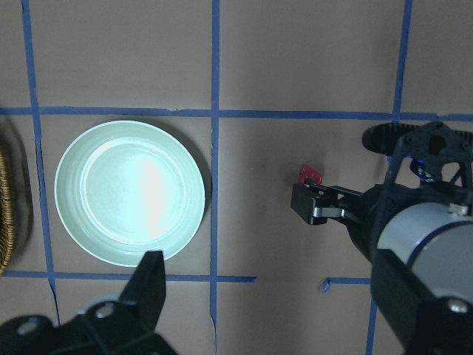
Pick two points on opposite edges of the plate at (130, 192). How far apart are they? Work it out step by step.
True span ≈ 19.8 cm
Edge pixels: (57, 208), (201, 176)
Apparent span = sqrt((201 - 57)^2 + (208 - 176)^2) = 148 px
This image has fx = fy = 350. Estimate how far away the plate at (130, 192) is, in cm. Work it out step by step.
Distance from the camera = focal length * true span / apparent span = 350 * 19.8 / 148 = 46.8 cm
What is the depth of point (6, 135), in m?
0.461
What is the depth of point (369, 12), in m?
0.428
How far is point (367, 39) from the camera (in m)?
0.434
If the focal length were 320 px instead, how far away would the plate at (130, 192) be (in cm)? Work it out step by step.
Distance from the camera = focal length * true span / apparent span = 320 * 19.8 / 148 = 42.8 cm
